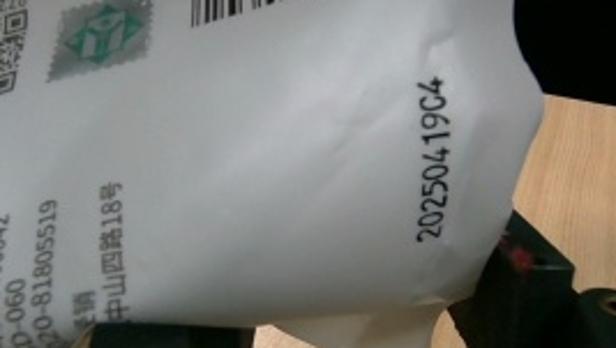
Operator: how far away is the white printed plastic pouch near (194, 125) from the camera in this shot
A rough figure will do. Don't use digits.
Robot: seven centimetres
Operator: How much is the distance from the point at (56, 144) to the white printed plastic pouch near (194, 125)? A rough figure will do. Don't use digits.
Robot: two centimetres
Operator: Is the point at (229, 238) out past 3 centimetres from the camera? Answer yes or no.
Robot: yes
Operator: please estimate depth for the point at (282, 146)
A rough figure will do. Don't use digits.
Robot: six centimetres
